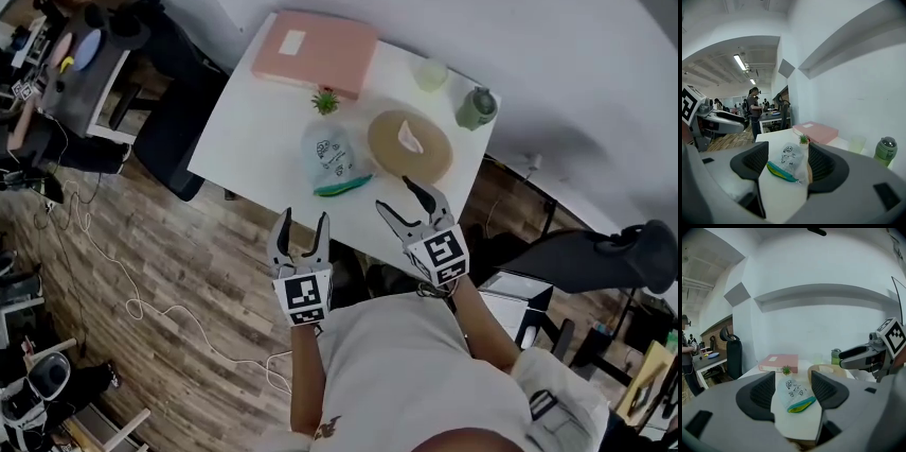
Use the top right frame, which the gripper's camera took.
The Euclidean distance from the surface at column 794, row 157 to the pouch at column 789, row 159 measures 3.2 centimeters.
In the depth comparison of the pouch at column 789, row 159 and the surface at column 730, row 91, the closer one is the pouch at column 789, row 159.
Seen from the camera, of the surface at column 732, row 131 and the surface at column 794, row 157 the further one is the surface at column 794, row 157.
